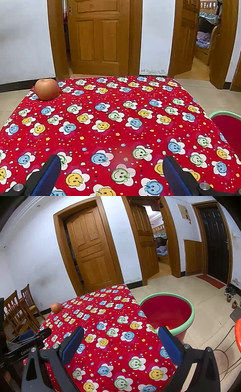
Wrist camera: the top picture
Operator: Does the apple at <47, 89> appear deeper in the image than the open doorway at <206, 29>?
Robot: Nope
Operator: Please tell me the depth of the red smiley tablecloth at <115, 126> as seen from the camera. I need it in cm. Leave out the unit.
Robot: 31
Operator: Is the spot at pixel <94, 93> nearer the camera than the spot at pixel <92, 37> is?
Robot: Yep
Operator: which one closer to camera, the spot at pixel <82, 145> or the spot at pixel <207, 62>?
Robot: spot at pixel <82, 145>
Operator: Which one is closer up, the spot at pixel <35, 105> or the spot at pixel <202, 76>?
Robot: spot at pixel <35, 105>
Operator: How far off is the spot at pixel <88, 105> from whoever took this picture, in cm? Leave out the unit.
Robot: 38
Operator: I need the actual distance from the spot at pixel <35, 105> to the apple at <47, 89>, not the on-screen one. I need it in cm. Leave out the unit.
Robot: 6
